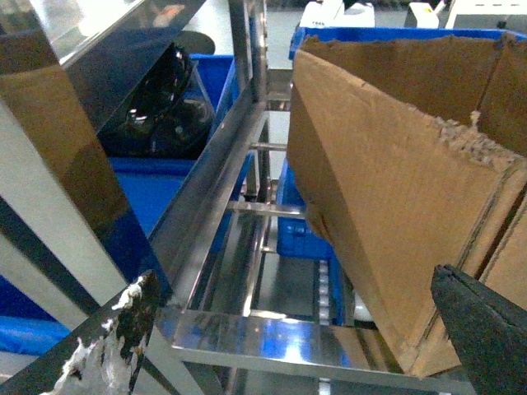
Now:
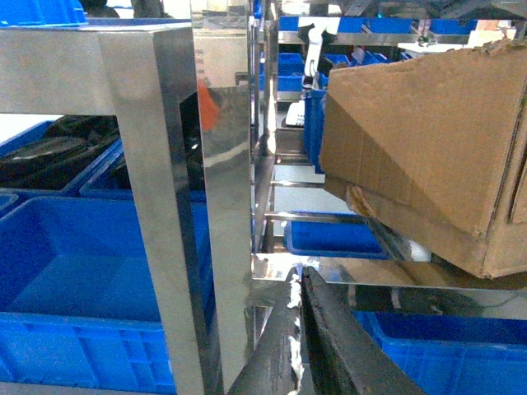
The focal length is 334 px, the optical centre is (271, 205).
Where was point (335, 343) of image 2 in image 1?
on the gripper
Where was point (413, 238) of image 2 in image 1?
[359, 292]
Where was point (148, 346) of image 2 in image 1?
hidden
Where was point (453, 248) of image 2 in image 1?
[389, 332]
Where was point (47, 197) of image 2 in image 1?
hidden
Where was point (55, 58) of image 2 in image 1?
out of view
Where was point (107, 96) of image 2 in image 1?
out of view
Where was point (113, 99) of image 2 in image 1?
out of view
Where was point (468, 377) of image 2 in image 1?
hidden
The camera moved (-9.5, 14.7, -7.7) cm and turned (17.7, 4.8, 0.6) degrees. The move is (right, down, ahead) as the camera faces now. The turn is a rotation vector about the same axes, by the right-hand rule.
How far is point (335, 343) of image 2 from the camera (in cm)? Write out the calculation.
Same point in image 1: it moves with the camera, so can't triangulate
Depth by eye ≈ 7.0 cm
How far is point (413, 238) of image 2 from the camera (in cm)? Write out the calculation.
Same point in image 1: (359, 292)
Lens distortion: small
With the camera's turn undone = (359, 292) rotated by (-17.7, -4.8, -0.6) degrees = (341, 412)
Shift in y = 412 - 238 = 174 px
Pixels from centre = 412 - 205 = 207 px
Depth = (focal length · move down - pixels from centre · move ahead) / shift = (334 · 14.7 - 207 · (-7.7)) / 174 = (4909.8 - (-1593.9)) / 174 = 6503.7 / 174 = 37.4 cm
